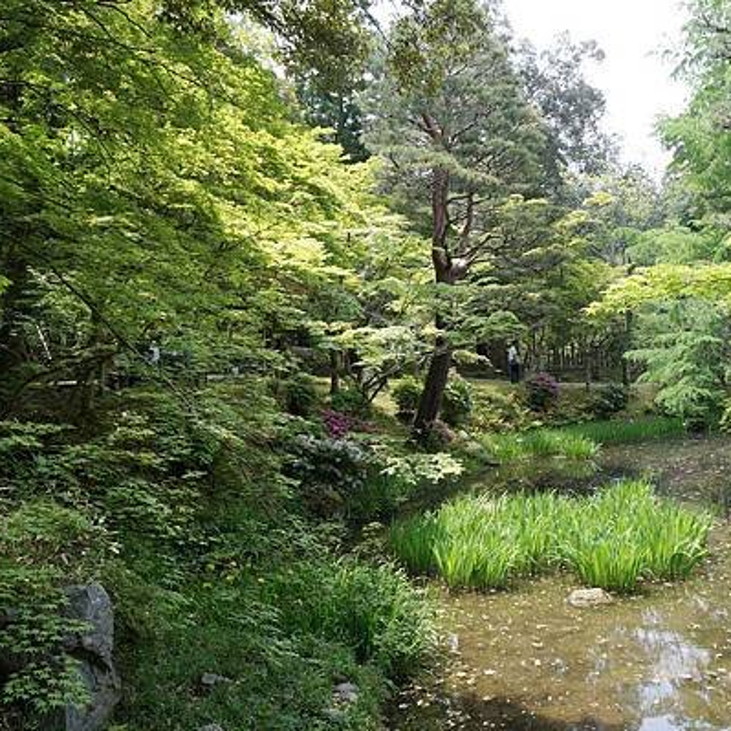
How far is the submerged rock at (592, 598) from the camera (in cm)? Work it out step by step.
Endpoints: (567, 598), (613, 598)
Physical span ≈ 39.6 cm
Apparent span = 613 - 567 = 46 px
Focal length ≈ 740 px
Depth = focal length × physical span / apparent span = 740 × 39.6 / 46 = 637.0 cm
